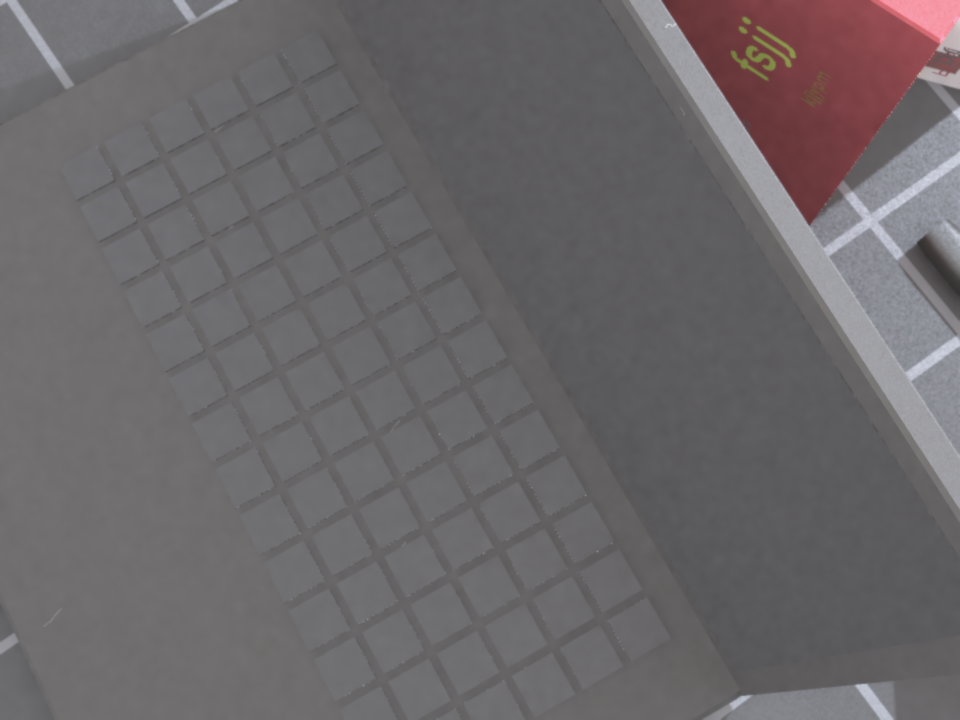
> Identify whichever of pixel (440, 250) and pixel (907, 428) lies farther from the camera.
pixel (440, 250)
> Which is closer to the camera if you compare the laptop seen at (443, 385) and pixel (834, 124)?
pixel (834, 124)
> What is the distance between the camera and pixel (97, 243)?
46.7 centimetres
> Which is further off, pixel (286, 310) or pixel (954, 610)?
pixel (286, 310)
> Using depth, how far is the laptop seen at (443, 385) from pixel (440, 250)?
5.1 centimetres
